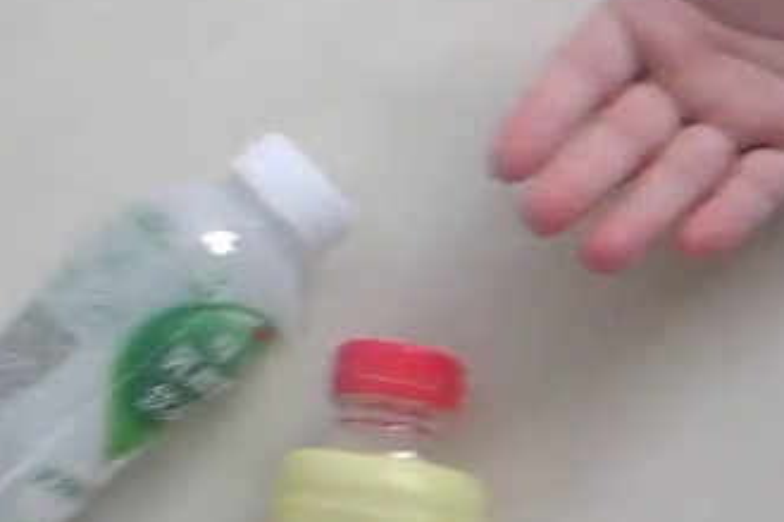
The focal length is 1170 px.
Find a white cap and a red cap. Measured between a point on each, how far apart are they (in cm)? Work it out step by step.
White cap: at (294, 194), depth ≈ 36.2 cm
Red cap: at (399, 377), depth ≈ 35.0 cm
Offset in the image plane ≈ 6.6 cm
Depth offset = 36.2 − 35.0 = 1.2 cm
Distance = √(offset in the image plane² + depth offset²) = √(6.6² + 1.2²) = 6.7 cm
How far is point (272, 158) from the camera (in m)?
0.364
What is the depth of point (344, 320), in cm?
40.2
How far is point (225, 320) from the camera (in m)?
0.347
